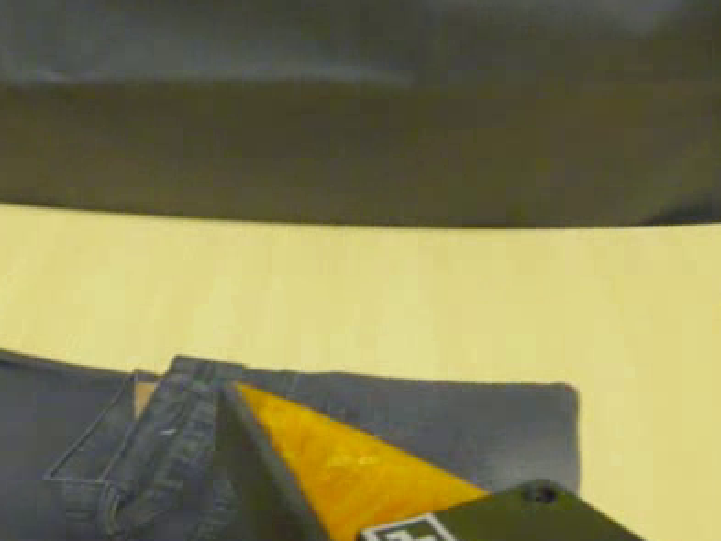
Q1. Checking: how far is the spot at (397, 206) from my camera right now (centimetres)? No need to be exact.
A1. Approximately 59 cm

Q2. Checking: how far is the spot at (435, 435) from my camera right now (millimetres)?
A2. Approximately 409 mm

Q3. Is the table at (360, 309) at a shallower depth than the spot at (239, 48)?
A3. No

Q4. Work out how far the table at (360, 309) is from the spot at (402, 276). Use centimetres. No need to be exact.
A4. Approximately 6 cm

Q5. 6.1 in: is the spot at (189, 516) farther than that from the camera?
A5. Yes

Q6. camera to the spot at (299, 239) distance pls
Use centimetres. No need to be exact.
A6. Approximately 60 cm

